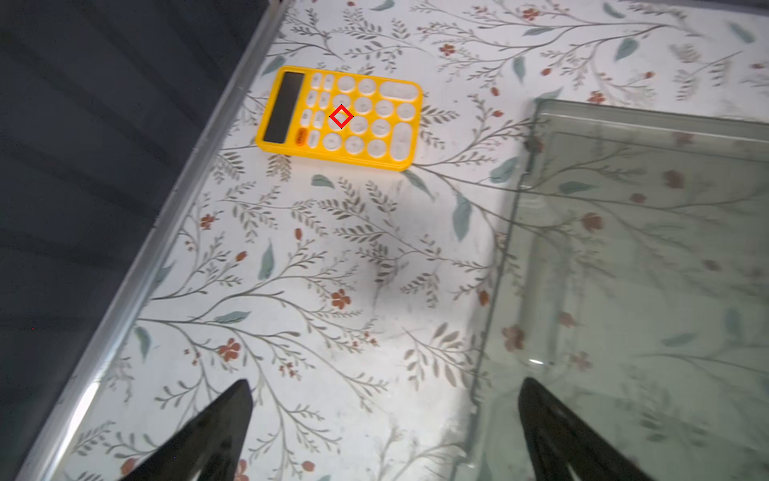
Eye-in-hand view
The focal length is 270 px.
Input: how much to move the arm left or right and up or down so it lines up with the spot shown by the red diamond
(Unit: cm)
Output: 3.5 cm to the left, then 7.2 cm up
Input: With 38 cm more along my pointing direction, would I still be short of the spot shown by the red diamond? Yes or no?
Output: no
